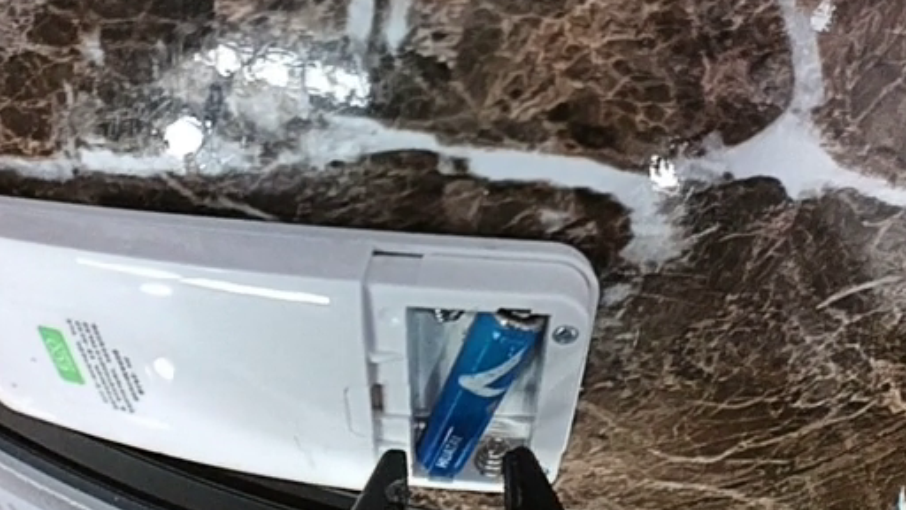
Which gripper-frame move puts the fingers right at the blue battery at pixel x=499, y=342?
right 7 mm, up 24 mm, forward 8 mm
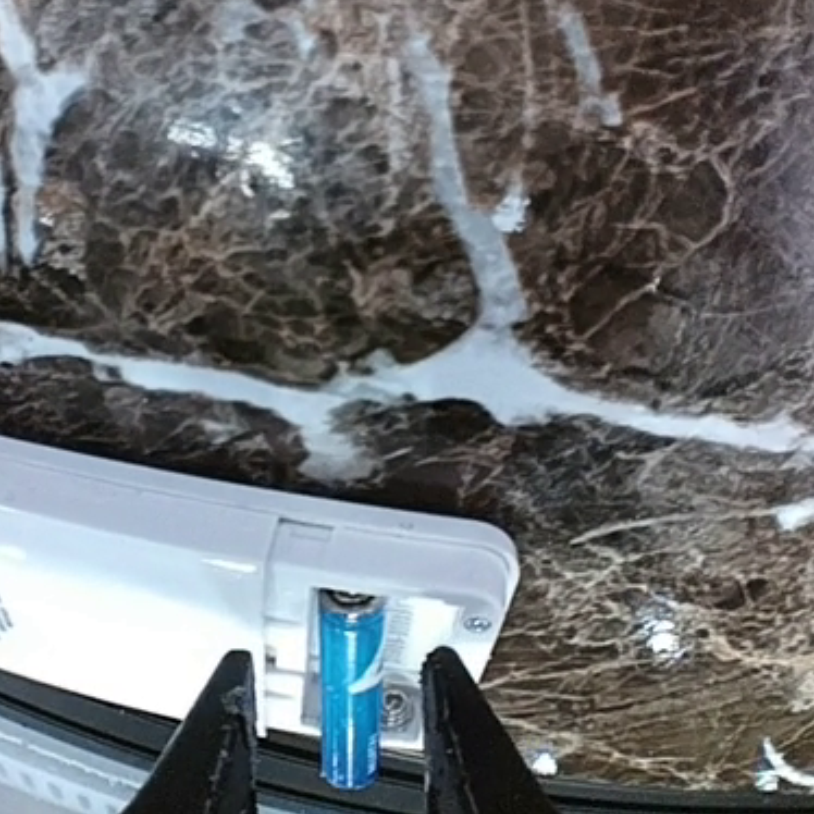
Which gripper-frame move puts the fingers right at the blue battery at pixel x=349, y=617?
right 1 mm, up 2 mm, forward 10 mm
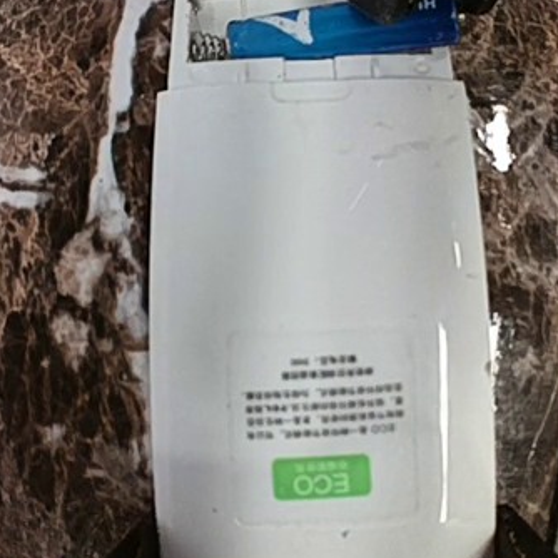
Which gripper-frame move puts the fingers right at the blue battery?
left 1 mm, up 80 mm, forward 40 mm
